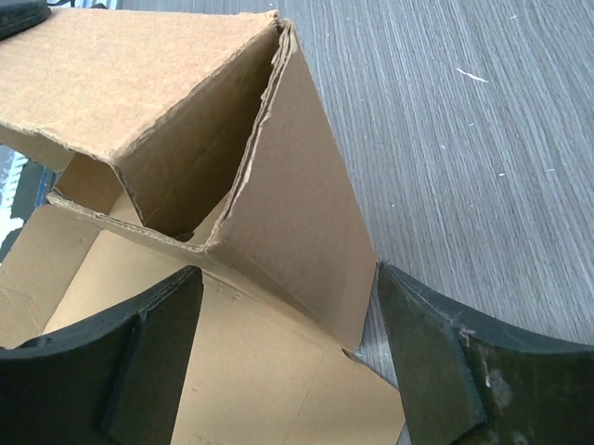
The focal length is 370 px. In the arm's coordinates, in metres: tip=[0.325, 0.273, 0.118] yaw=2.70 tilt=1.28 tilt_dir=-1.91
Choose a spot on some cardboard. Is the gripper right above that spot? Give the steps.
Cardboard: pixel (269, 380)
Going straight down, the gripper lands at: (337, 311)
Gap right in the picture: about -0.048 m
Gap up in the picture: about -0.043 m
Picture right, in the arm's axes = (cos(yaw), sin(yaw)) = (cos(2.70), sin(2.70)) = (-0.904, 0.427)
Picture up, in the arm's axes = (-sin(yaw), cos(yaw)) = (-0.427, -0.904)
Move = gap right * picture right + gap up * picture up = -0.048 * (-0.904, 0.427) + (-0.043) * (-0.427, -0.904) = (0.062, 0.018) m
Goal = tip + move = (0.325, 0.273) + (0.062, 0.018) = (0.387, 0.291) m
Length of the move = sqrt(0.062^2 + 0.018^2) = 0.065 m
Lined up (within 0.02 m)? 0.065 >= 0.02, so no
